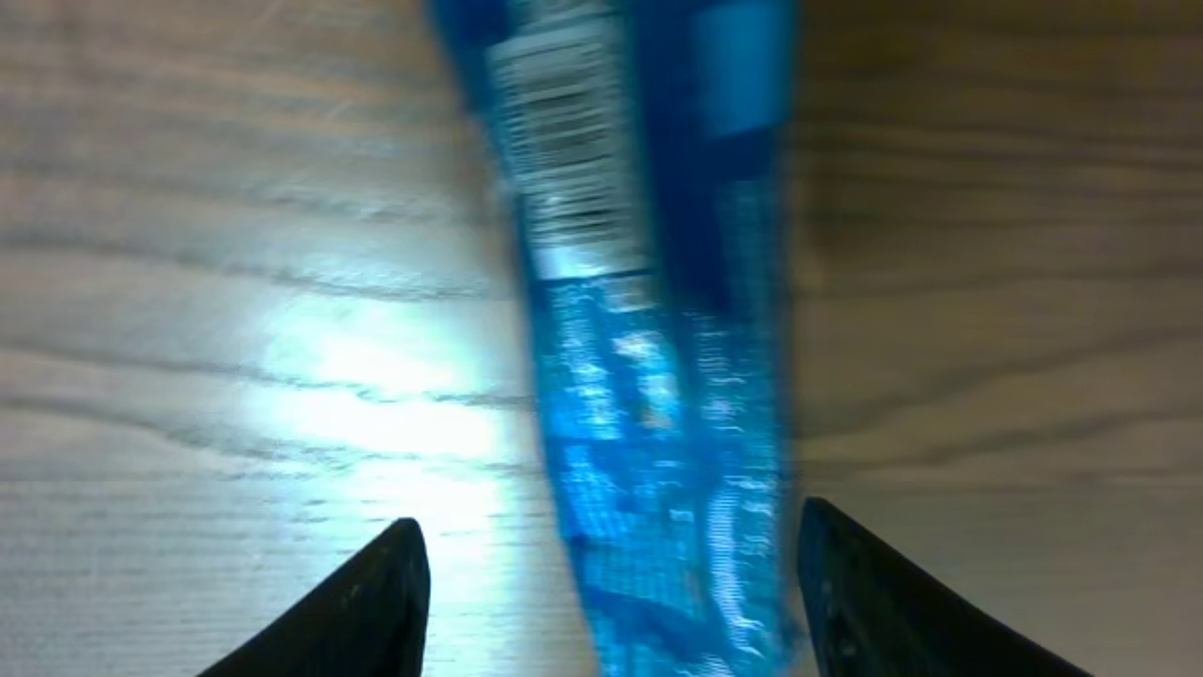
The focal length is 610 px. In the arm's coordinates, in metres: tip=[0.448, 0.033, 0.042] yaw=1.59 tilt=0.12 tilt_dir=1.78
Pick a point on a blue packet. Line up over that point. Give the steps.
Blue packet: pixel (632, 350)
Going straight down, the gripper lands at: (572, 409)
Offset right in the picture ~ 0.012 m
Offset up in the picture ~ 0.016 m
Picture right, in the arm's axes = (cos(yaw), sin(yaw)) = (cos(1.59), sin(1.59)) = (-0.019, 1.000)
Picture up, in the arm's axes = (-sin(yaw), cos(yaw)) = (-1.000, -0.019)
Move = offset right * picture right + offset up * picture up = 0.012 * (-0.019, 1.000) + 0.016 * (-1.000, -0.019) = (-0.016, 0.012) m
Target = tip + move = (0.448, 0.033) + (-0.016, 0.012) = (0.432, 0.045) m
Distance to move = sqrt((-0.016)**2 + 0.012**2) = 0.02000 m
Lined up before moving (within 0.02 m)? 0.02000 >= 0.02, so no
